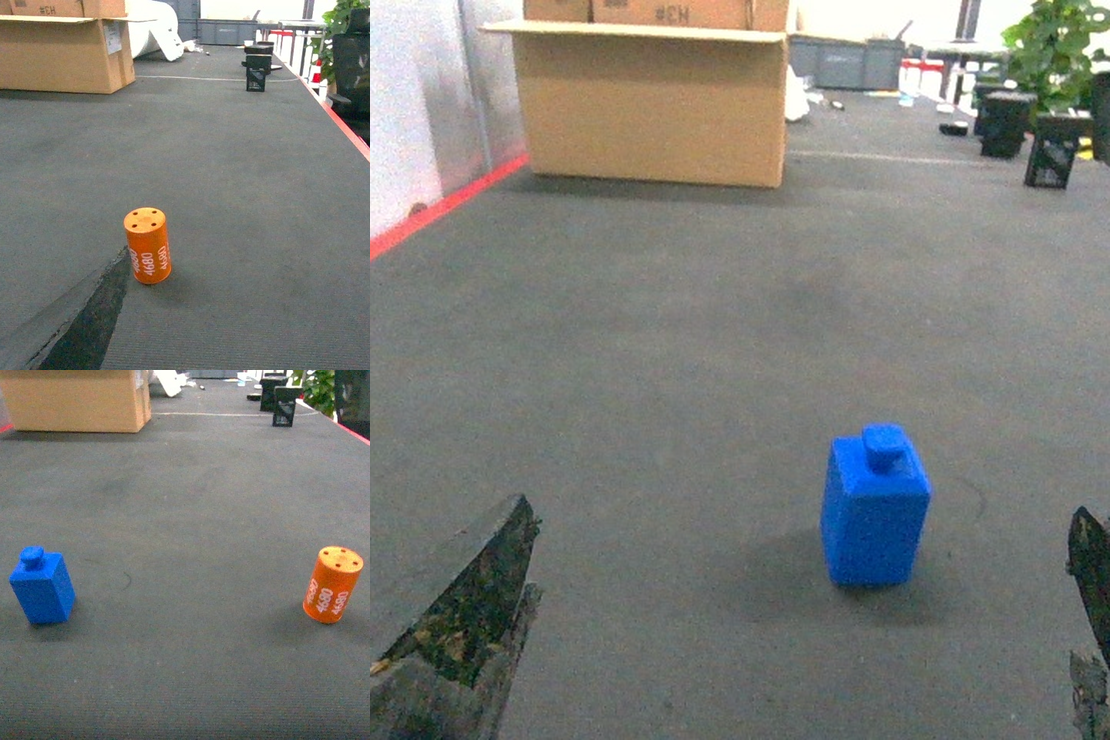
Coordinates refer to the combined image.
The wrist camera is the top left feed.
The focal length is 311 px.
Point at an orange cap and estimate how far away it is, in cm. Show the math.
Pixel: (147, 245)
Opposite edges: (143, 207), (152, 284)
Apparent size = sqrt((152 - 143)^2 + (284 - 207)^2) = 78 px
Actual size ≈ 9.0 cm
Depth = focal length * actual size / apparent size = 311 * 9.0 / 78 = 35.9 cm
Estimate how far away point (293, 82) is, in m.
1.410
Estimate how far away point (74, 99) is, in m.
1.070
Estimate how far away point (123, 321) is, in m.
0.320
